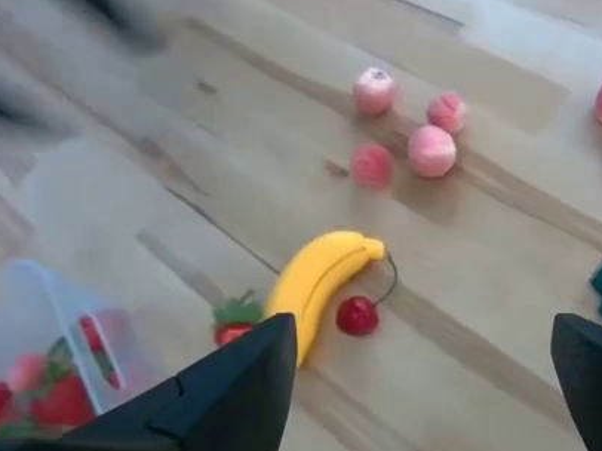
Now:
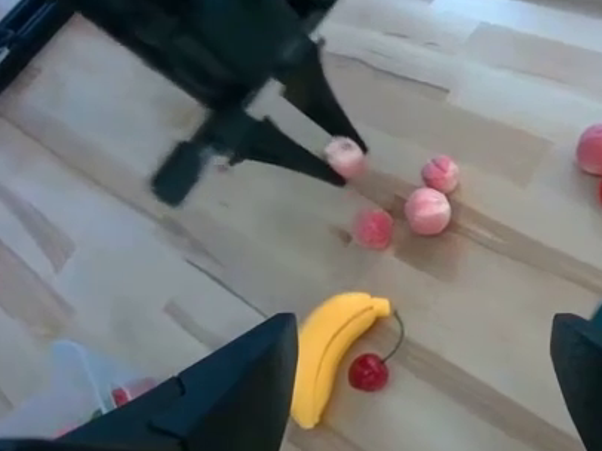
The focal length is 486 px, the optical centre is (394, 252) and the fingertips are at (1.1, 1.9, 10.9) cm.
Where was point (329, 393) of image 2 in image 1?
[315, 335]
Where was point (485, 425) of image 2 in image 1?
[474, 375]
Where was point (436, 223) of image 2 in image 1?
[440, 165]
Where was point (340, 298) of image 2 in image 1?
[330, 237]
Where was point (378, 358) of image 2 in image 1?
[368, 302]
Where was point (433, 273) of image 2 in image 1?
[432, 218]
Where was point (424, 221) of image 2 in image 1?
[427, 162]
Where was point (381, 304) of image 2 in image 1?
[375, 246]
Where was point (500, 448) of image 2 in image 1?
[487, 400]
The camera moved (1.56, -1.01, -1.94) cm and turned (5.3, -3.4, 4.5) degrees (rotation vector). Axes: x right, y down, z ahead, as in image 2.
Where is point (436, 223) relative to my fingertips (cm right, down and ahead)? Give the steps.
In image 1: (440, 165)
Lens distortion: small
Corrected for the turn = (440, 165) rotated by (-5.3, 3.4, -4.5) degrees = (463, 206)
Disparity in x = 463 - 436 = 27 px
Pixels from centre = 463 - 394 = 69 px
Depth = (focal length × move right - pixels from centre × move ahead) / disparity = (486 × 1.56 - 69 × (-1.94)) / 27 = (758.16 - (-133.86)) / 27 = 892.02 / 27 = 33.0 cm
Right of the camera = (x - centre x) × depth / focal length = (436 - 394) × 33.0 / 486 = 2.9 cm
Down from the camera = (y - centre y) × depth / focal length = (223 - 252) × 33.0 / 486 = -2.0 cm
Offset = (right, down, depth) - fingertips = (2.9, -2.0, 33.0) - (1.1, 1.9, 10.9) = (1.8, -3.9, 22.1) cm
Is that point where the fingertips would close? no
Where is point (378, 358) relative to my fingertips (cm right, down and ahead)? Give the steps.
In image 1: (368, 302)
Lens distortion: small
Corrected for the turn = (368, 302) rotated by (-5.3, 3.4, -4.5) degrees = (403, 349)
Disparity in x = 403 - 378 = 25 px
Pixels from centre = 403 - 394 = 9 px
Depth = (focal length × move right - pixels from centre × move ahead) / disparity = (486 × 1.56 - 9 × (-1.94)) / 25 = (758.16 - (-17.46)) / 25 = 775.62 / 25 = 31.0 cm
Right of the camera = (x - centre x) × depth / focal length = (378 - 394) × 31.0 / 486 = -1.0 cm
Down from the camera = (y - centre y) × depth / focal length = (358 - 252) × 31.0 / 486 = 6.8 cm
Offset = (right, down, depth) - fingertips = (-1.0, 6.8, 31.0) - (1.1, 1.9, 10.9) = (-2.1, 4.9, 20.1) cm
Is that point where the fingertips would close? no
